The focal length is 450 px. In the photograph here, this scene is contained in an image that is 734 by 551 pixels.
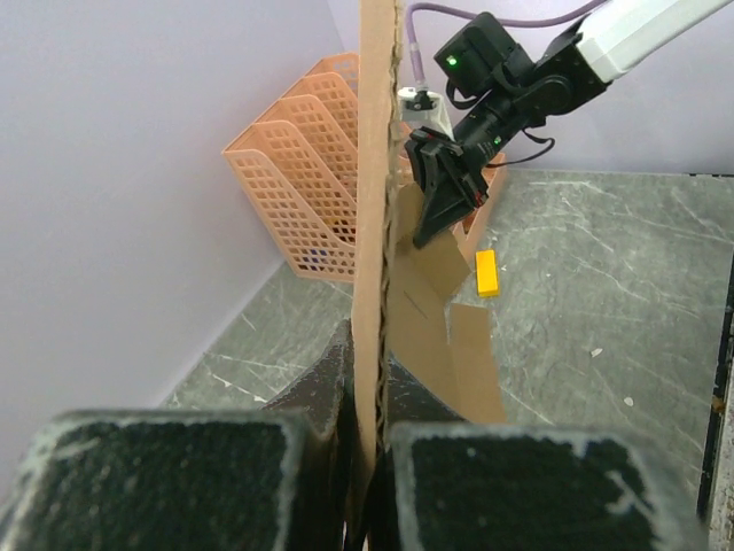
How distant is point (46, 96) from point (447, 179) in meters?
0.503

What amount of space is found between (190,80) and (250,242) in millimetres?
290

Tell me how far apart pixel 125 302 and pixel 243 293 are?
0.722 feet

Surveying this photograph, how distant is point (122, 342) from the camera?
0.685m

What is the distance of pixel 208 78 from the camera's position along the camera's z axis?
0.715 meters

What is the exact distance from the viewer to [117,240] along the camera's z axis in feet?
2.136

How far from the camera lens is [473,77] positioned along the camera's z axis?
1.543 ft

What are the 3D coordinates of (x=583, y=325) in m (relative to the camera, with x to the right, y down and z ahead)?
(0.284, 0.061, 0.583)

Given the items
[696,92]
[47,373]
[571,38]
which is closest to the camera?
[571,38]

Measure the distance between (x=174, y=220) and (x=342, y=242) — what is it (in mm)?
271

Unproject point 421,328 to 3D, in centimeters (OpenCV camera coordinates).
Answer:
(6.3, 5.7, 51.0)

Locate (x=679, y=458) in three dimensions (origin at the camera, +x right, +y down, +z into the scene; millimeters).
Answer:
(314, 180, 445)

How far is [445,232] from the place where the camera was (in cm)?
55.4

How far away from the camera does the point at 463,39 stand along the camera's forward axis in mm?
453

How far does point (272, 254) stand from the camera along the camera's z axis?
0.892 metres

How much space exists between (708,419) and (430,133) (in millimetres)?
415

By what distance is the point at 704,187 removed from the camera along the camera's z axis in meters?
0.678

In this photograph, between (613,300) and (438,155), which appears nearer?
(438,155)

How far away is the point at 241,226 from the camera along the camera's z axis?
823 mm

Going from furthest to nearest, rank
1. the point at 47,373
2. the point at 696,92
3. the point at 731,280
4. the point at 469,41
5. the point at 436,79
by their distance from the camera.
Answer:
the point at 436,79
the point at 696,92
the point at 47,373
the point at 731,280
the point at 469,41

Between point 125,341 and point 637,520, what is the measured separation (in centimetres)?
76.6

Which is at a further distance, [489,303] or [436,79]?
[436,79]

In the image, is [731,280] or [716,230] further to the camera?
[716,230]
